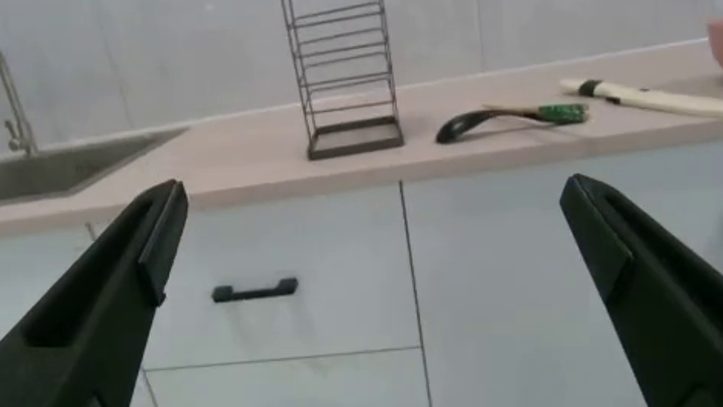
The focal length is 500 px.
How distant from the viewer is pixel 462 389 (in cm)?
65.0

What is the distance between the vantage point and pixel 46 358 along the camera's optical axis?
75 mm

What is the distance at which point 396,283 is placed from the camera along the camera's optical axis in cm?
60.3

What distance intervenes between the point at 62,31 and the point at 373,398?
41.02 inches

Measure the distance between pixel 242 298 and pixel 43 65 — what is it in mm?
911

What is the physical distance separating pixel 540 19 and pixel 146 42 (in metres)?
0.846

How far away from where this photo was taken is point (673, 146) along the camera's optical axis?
53.8 cm

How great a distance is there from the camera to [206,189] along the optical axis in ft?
1.861

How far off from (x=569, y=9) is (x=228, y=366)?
0.956m

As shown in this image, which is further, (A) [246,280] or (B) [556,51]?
(B) [556,51]

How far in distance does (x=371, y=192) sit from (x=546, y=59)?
2.364 feet

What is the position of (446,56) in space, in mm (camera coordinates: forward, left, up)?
(1103, -181, 314)

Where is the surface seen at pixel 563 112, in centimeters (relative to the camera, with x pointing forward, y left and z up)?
(57.5, -22.4, 10.0)

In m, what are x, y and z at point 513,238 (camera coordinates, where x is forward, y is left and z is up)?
(0.579, -0.171, -0.041)

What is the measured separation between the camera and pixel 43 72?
114.6 centimetres

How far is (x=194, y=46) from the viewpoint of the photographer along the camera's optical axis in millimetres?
1110

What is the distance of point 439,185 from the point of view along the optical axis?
0.559 meters

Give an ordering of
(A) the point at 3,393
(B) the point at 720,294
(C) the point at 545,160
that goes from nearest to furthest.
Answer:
1. (A) the point at 3,393
2. (B) the point at 720,294
3. (C) the point at 545,160

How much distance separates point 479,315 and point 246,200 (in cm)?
31.0

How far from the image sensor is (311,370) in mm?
650

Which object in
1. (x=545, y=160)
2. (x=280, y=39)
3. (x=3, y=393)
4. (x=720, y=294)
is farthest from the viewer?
(x=280, y=39)

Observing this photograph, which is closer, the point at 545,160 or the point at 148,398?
the point at 545,160

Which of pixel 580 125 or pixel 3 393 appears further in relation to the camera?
pixel 580 125
